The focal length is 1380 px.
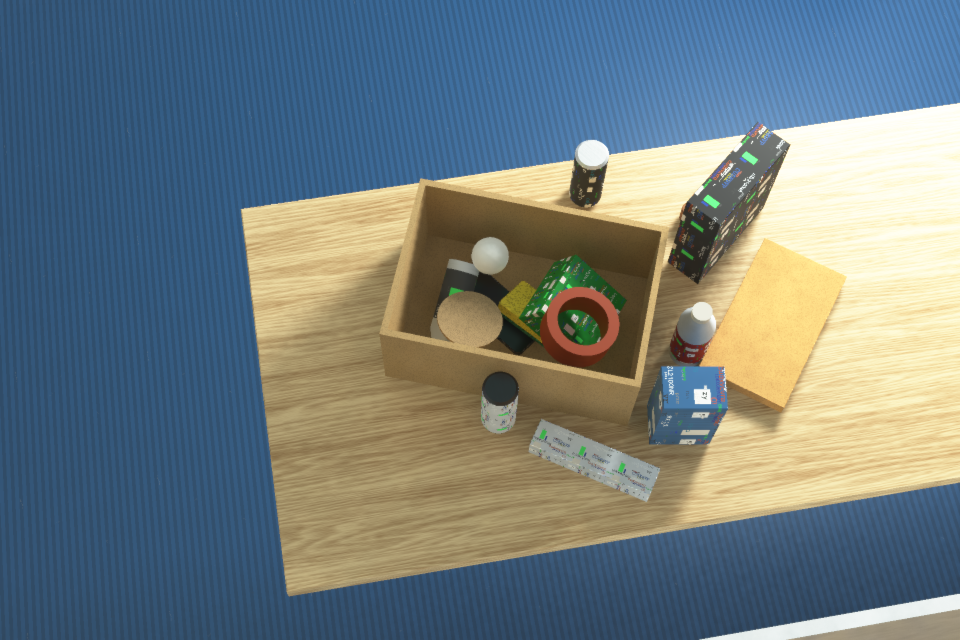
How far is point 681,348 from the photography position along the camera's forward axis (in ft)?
6.87

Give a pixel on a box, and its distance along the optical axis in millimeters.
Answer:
(686, 405), 1950 millimeters

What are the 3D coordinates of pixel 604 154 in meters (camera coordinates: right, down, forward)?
(0.193, -0.257, 2.141)

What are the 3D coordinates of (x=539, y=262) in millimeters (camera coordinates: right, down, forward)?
(95, -92, 2212)

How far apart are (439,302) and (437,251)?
12.9cm

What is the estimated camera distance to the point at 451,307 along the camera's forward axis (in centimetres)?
208.9

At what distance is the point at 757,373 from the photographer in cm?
212.2

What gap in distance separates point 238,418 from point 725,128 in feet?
4.22

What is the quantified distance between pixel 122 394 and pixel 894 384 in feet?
5.23

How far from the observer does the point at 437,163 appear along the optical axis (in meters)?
3.14

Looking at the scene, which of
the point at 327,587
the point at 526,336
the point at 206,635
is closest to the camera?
the point at 327,587

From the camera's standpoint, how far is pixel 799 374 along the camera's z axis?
2122 millimetres

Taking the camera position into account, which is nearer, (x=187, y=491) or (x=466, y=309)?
(x=466, y=309)

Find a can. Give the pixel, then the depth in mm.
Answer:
(588,173), 2147 mm

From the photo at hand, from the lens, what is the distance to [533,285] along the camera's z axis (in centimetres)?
219.6

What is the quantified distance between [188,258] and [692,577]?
1279 mm

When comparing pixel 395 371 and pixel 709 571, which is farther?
pixel 709 571

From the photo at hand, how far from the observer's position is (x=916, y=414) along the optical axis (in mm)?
2122

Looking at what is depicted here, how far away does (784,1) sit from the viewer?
332.2cm
